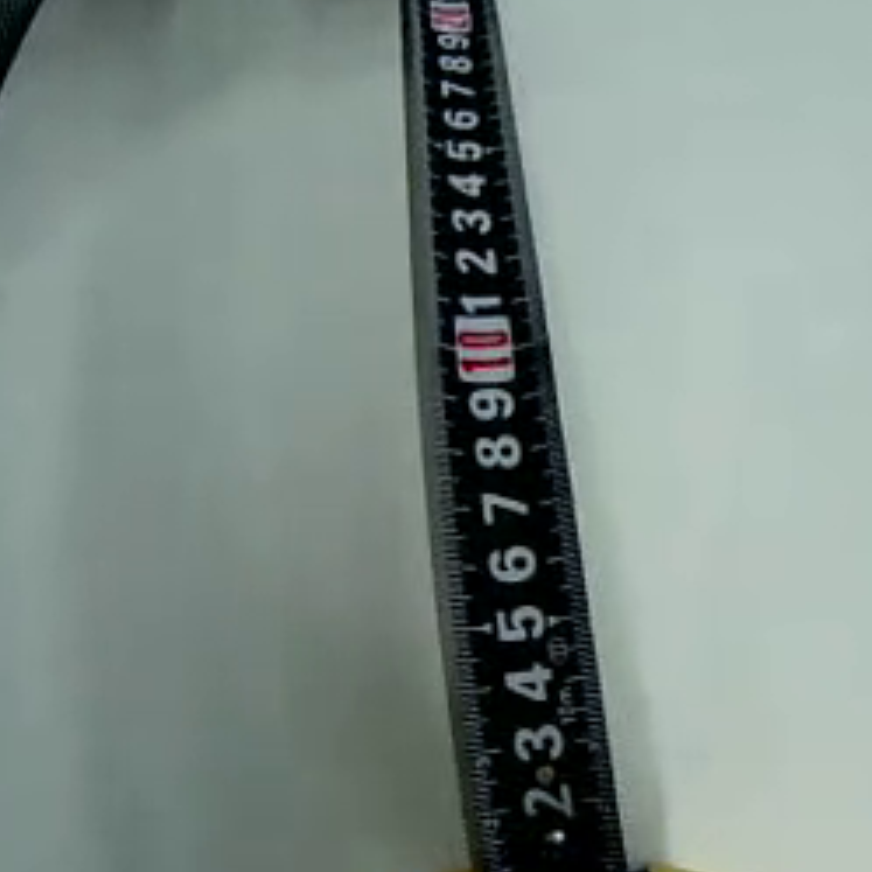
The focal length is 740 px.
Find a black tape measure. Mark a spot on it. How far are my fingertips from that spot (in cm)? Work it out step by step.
Where the fingertips would meet: pixel (567, 865), depth ≈ 12.5 cm
Black tape measure: pixel (506, 537), depth ≈ 12.1 cm
Forward = object depth − fingertip depth = 12.1 − 12.5 = -0.4 cm
Right of the fingertips ≈ -1.0 cm
Down from the fingertips ≈ -6.0 cm
Total distance = √(forward² + right² + down²) = √((-0.4)² + (-1.0)² + (-6.0)²) = 6.1 cm
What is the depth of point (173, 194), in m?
0.16
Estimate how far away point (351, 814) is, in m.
0.13
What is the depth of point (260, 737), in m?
0.13
